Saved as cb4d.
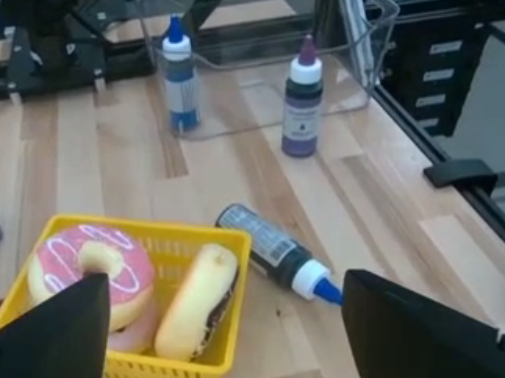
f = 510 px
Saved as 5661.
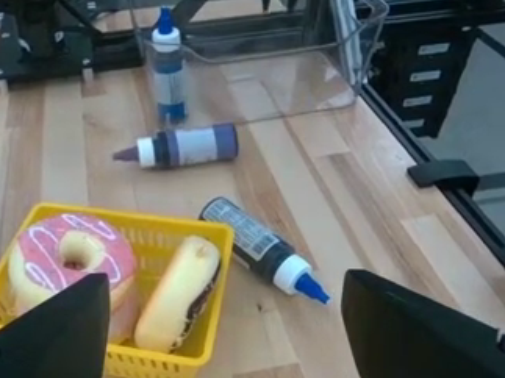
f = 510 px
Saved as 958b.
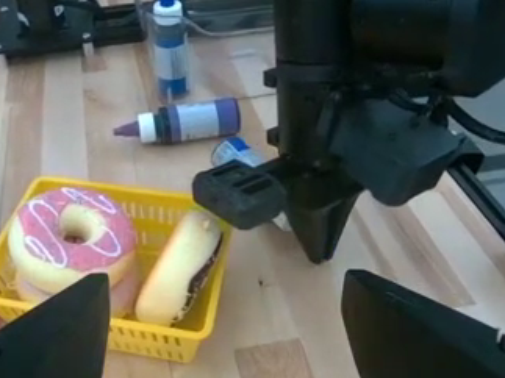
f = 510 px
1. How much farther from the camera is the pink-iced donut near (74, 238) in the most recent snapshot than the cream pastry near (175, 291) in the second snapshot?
5.0 centimeters
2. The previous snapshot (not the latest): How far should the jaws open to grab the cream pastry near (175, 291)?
3.1 centimeters
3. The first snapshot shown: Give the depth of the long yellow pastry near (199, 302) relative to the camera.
30.0 centimeters
